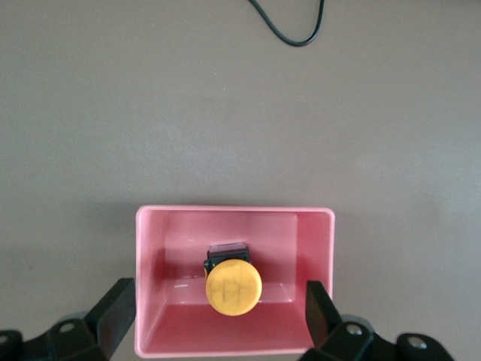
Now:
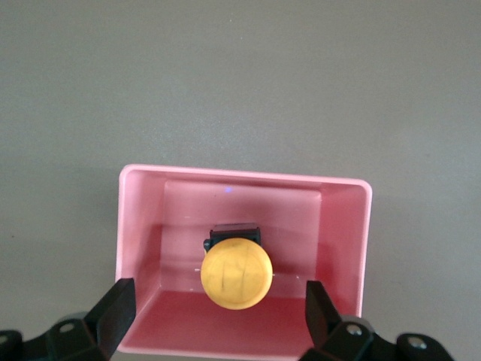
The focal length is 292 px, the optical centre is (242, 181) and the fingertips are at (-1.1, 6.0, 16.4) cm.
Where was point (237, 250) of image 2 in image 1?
[234, 269]
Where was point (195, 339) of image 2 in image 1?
[202, 342]
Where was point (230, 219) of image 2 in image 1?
[222, 241]
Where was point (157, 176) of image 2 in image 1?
[161, 210]
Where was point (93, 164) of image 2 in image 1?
[101, 199]
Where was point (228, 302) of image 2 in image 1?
[229, 310]
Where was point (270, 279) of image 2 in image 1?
[260, 289]
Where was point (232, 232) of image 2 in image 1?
[226, 252]
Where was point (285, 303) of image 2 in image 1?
[271, 307]
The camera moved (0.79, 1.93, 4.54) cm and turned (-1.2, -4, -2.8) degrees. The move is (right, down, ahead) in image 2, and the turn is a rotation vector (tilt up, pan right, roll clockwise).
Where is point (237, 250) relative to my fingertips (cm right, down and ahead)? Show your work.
Match in image 1: (234, 269)
Lens distortion: small
Without the rotation = (234, 269) rotated by (1.2, 4, 2.8) degrees = (250, 262)
Disparity in x = 250 - 237 = 13 px
Pixels from centre = 250 - 242 = 8 px
Depth = (focal length · move right - pixels from centre · move ahead) / disparity = (292 · 0.79 - 8 · 4.54) / 13 = (230.68 - 36.32) / 13 = 194.36 / 13 = 15.0 cm
Right of the camera = (x - centre x) · depth / focal length = (237 - 242) · 15.0 / 292 = -0.3 cm
Down from the camera = (y - centre y) · depth / focal length = (250 - 181) · 15.0 / 292 = 3.5 cm
Offset = (right, down, depth) - fingertips = (-0.3, 3.5, 15.0) - (-1.1, 6.0, 16.4) = (0.8, -2.5, -1.4) cm
Would the fingertips close on that exact spot? no
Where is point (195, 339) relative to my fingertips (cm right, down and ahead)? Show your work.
Match in image 1: (202, 342)
Lens distortion: small
Without the rotation = (202, 342) rotated by (1.2, 4, 2.8) degrees = (215, 331)
Disparity in x = 215 - 195 = 20 px
Pixels from centre = 215 - 242 = -27 px
Depth = (focal length · move right - pixels from centre · move ahead) / disparity = (292 · 0.79 - (-27) · 4.54) / 20 = (230.68 - (-122.58)) / 20 = 353.26 / 20 = 17.7 cm
Right of the camera = (x - centre x) · depth / focal length = (195 - 242) · 17.7 / 292 = -2.8 cm
Down from the camera = (y - centre y) · depth / focal length = (339 - 181) · 17.7 / 292 = 9.6 cm
Offset = (right, down, depth) - fingertips = (-2.8, 9.6, 17.7) - (-1.1, 6.0, 16.4) = (-1.7, 3.6, 1.3) cm
Would the fingertips close on that exact spot? no
